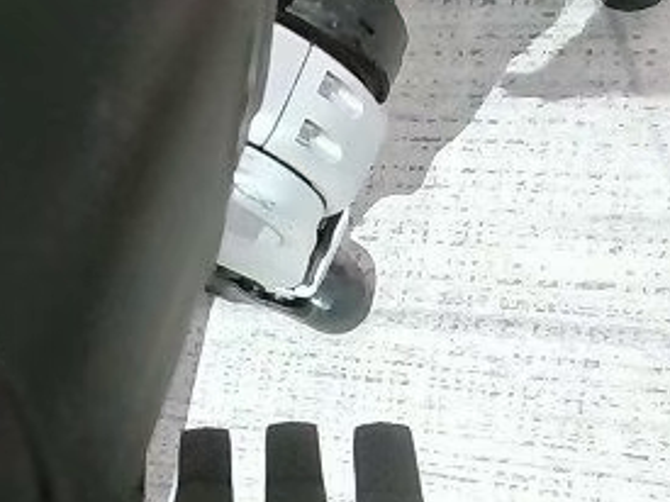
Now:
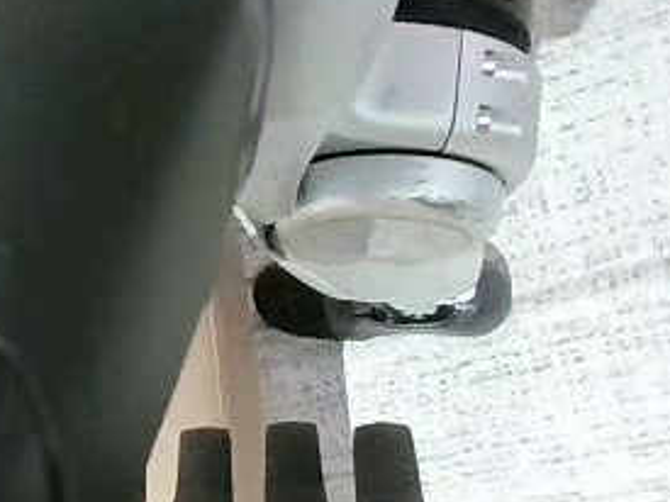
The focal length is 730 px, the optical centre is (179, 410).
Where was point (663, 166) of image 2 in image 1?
[534, 236]
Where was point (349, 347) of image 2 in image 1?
[218, 304]
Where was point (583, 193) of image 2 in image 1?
[460, 237]
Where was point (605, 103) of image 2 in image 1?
[508, 161]
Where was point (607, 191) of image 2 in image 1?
[481, 242]
